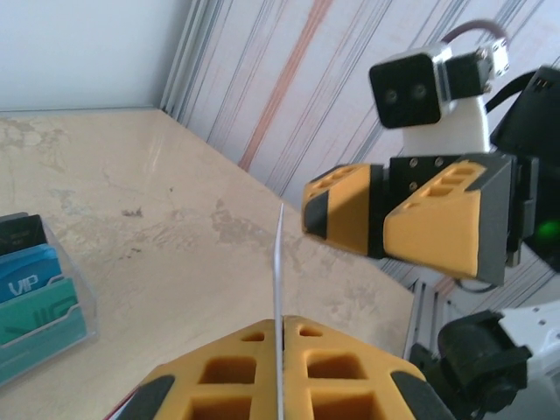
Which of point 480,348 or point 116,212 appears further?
point 116,212

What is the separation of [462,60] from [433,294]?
62.3cm

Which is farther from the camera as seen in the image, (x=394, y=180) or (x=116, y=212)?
(x=116, y=212)

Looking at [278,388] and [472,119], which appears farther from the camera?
[472,119]

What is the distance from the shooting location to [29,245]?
31.3 centimetres

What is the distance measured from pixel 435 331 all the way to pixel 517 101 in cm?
48.4

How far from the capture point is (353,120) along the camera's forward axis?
2.304 ft

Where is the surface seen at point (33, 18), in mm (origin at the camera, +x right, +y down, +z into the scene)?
(-410, -319, 570)

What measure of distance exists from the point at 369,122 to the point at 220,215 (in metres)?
0.36

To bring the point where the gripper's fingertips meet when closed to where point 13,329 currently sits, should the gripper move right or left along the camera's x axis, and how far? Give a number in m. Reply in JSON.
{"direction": "left", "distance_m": 0.211}

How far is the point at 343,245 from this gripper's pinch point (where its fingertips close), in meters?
0.12

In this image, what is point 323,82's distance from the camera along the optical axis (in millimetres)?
709

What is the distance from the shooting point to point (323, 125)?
733 mm

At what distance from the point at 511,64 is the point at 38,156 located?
30.09 inches

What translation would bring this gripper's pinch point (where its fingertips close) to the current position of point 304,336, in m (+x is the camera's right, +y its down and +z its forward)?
(0.006, -0.004, -0.013)

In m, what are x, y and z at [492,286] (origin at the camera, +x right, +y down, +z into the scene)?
(0.425, 0.155, 0.665)

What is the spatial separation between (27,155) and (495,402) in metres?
0.67

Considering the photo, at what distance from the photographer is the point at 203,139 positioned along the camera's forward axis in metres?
0.87

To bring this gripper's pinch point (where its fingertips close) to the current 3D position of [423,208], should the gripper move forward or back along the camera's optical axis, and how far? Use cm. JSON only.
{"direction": "forward", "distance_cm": 4.3}

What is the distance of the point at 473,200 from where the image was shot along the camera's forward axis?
13.4 cm

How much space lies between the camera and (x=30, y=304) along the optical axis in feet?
0.92

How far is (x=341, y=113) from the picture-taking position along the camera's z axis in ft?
2.33

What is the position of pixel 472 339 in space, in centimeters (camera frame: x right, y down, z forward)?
(22.4, 15.0, 38.6)

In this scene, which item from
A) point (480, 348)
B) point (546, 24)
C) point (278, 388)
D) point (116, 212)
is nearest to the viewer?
point (278, 388)

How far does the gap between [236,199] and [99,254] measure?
0.29 metres

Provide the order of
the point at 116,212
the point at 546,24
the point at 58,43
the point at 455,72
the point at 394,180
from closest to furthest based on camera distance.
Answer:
the point at 455,72
the point at 394,180
the point at 116,212
the point at 546,24
the point at 58,43

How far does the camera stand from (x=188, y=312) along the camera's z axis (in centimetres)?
40.1
